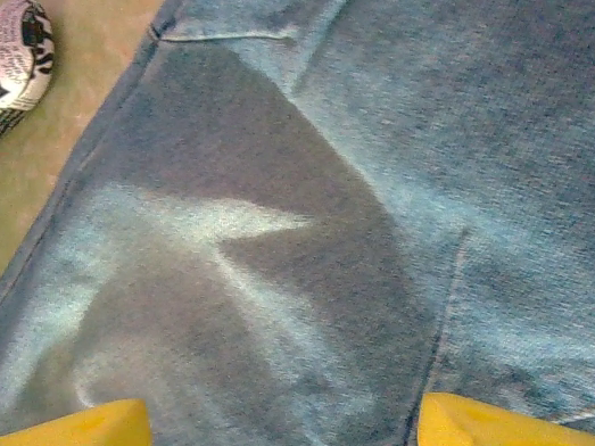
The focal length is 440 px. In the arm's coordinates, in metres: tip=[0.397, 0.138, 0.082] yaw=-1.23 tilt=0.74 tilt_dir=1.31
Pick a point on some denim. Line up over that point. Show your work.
Denim: pixel (284, 232)
Going straight down, the gripper lands at: (406, 345)
Error right in the image ≈ -0.047 m
Error up in the image ≈ 0.038 m
Image right, in the arm's axes = (cos(yaw), sin(yaw)) = (cos(-1.23), sin(-1.23)) = (0.334, -0.942)
Image up, in the arm's axes = (-sin(yaw), cos(yaw)) = (0.942, 0.334)
Move = error right * image right + error up * image up = -0.047 * (0.334, -0.942) + 0.038 * (0.942, 0.334) = (0.020, 0.057) m
Goal = tip + move = (0.397, 0.138) + (0.020, 0.057) = (0.417, 0.195) m
Length of the move = sqrt(0.020^2 + 0.057^2) = 0.060 m
Lined up before the move (within 0.02 m)? 0.060 >= 0.02, so no
